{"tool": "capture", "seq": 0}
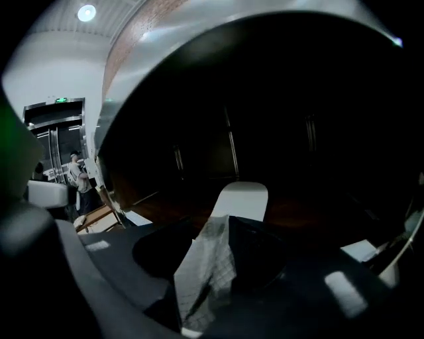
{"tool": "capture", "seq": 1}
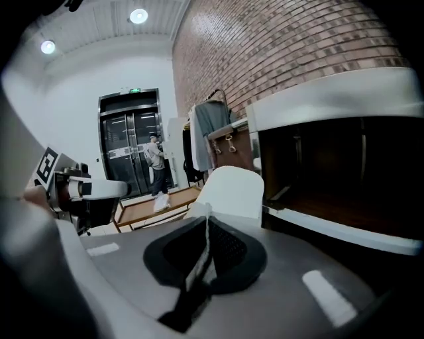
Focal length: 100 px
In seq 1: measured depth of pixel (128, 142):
244.9 cm
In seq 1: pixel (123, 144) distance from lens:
237.7 cm
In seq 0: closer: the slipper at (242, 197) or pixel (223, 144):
the slipper at (242, 197)
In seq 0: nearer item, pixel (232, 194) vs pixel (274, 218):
pixel (274, 218)
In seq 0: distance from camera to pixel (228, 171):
51.5 cm
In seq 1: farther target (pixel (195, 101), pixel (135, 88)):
pixel (135, 88)
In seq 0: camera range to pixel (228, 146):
48.0 cm
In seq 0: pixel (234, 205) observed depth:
20.2 cm
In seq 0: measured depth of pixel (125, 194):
34.0 cm
